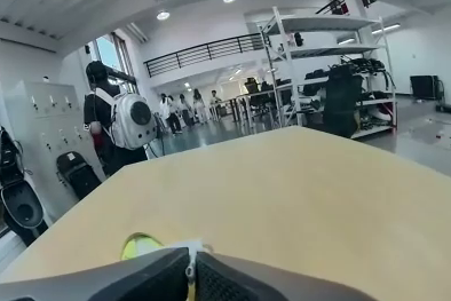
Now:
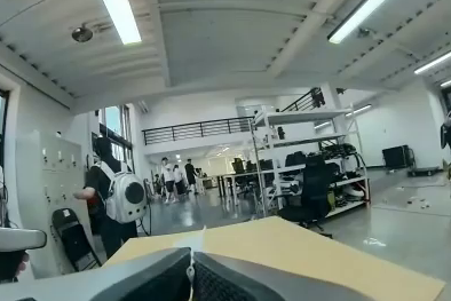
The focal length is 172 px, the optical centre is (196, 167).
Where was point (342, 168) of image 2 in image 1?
[369, 87]
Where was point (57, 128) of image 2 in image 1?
[44, 73]
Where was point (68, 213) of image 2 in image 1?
[73, 156]
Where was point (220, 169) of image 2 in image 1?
[233, 93]
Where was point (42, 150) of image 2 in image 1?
[31, 98]
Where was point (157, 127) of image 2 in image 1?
[159, 56]
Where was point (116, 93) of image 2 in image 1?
[100, 21]
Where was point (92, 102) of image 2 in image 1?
[77, 38]
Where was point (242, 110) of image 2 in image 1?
[253, 26]
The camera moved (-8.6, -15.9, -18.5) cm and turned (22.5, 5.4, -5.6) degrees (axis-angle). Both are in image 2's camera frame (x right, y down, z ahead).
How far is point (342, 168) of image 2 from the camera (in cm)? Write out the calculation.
Match in image 1: (369, 87)
Lens distortion: too large to triangulate
Estimated depth ≈ 280.0 cm
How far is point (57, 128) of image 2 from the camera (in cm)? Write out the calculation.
Match in image 1: (44, 73)
Lens distortion: too large to triangulate
Estimated depth ≈ 235.0 cm
